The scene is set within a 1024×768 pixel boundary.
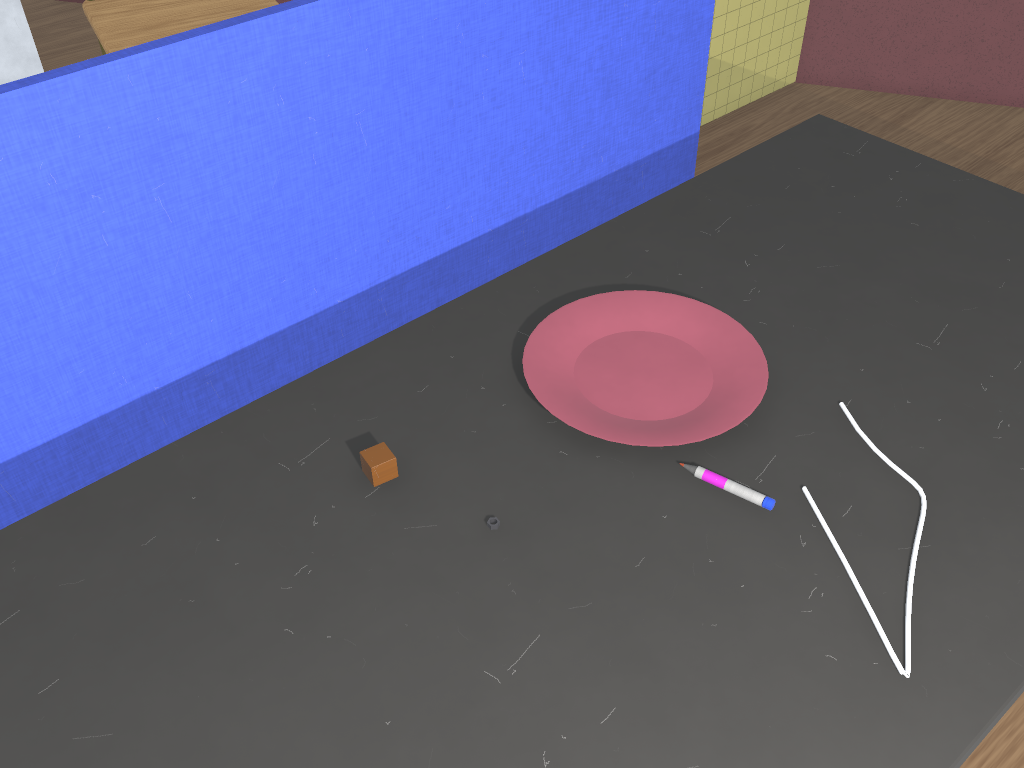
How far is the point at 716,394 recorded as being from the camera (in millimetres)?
970

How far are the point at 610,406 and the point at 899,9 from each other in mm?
2514

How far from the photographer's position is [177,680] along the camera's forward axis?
0.745m

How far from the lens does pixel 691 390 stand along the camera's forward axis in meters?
0.979

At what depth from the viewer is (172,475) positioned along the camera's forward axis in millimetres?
906

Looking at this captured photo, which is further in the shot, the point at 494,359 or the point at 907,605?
the point at 494,359

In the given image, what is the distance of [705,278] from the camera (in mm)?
1130

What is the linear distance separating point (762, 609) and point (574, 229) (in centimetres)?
87.7

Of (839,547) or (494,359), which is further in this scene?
(494,359)

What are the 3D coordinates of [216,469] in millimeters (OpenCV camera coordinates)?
(-271, 78, 911)

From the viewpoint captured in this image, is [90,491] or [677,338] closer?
[90,491]

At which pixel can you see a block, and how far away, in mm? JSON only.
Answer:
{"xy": [379, 464], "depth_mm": 879}

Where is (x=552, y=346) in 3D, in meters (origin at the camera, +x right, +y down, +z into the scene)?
(0.042, -0.038, 1.020)

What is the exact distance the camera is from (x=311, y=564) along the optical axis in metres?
0.826

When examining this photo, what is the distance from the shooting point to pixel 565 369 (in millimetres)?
1001

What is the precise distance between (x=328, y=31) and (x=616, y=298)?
1.407ft

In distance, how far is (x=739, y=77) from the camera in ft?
9.701

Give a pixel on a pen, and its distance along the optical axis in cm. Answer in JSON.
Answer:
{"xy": [731, 486], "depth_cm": 87.4}

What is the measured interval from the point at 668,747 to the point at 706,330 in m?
0.470
